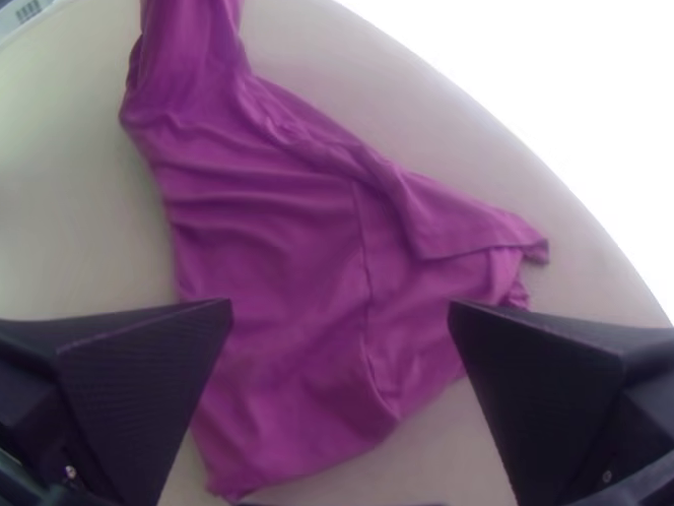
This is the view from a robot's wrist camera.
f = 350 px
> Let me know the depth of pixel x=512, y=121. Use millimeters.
It's about 343 millimeters away.
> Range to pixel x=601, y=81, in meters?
I'd estimate 0.356 meters.
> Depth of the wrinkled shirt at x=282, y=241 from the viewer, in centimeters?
Roughly 25.6 centimeters from the viewpoint.
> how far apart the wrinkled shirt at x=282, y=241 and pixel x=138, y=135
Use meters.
It comes to 0.170 meters.
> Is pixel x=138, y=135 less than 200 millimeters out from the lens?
no
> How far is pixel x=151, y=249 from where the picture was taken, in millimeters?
Estimated at 256 millimeters.
